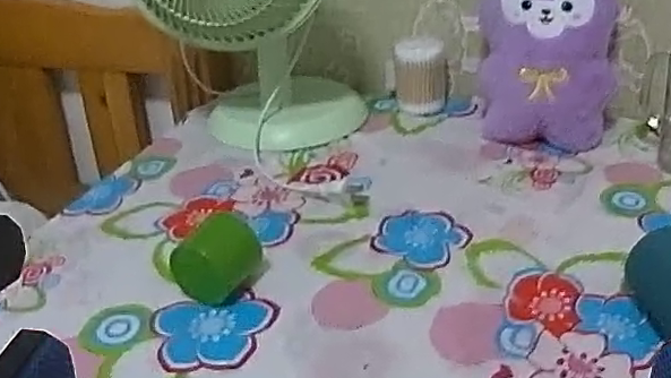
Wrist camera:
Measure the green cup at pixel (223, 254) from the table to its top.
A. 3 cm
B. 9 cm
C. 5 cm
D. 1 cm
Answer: C
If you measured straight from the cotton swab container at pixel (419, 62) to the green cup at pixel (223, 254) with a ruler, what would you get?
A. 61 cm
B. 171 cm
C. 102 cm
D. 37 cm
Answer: D
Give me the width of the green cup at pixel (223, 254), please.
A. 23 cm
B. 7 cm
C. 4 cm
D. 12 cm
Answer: B
